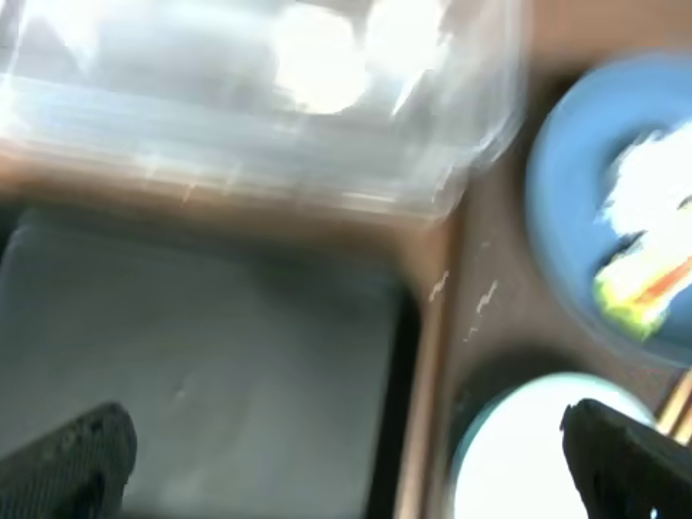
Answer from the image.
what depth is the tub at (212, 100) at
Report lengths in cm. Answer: roughly 31.8 cm
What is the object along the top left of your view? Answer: a clear plastic container
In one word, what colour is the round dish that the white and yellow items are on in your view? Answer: blue
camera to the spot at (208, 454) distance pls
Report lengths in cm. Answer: roughly 27.9 cm
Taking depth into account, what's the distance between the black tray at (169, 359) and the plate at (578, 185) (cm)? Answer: roughly 30.0 cm
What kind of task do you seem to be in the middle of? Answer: handling food or tableware
